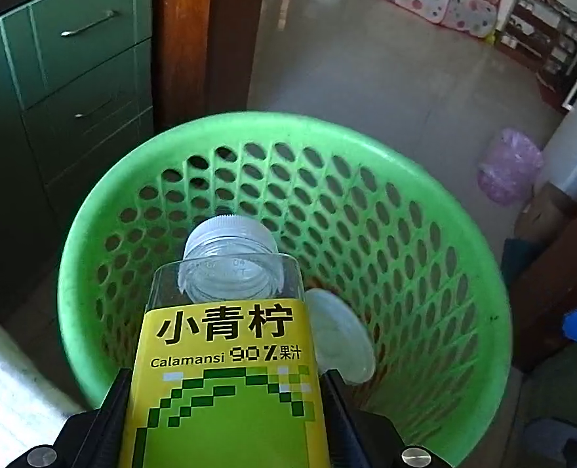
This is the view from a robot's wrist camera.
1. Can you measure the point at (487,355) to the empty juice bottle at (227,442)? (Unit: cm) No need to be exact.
19 centimetres
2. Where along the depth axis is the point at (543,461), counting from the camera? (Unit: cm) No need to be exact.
77 centimetres
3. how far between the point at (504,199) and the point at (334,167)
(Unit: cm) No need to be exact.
153 centimetres
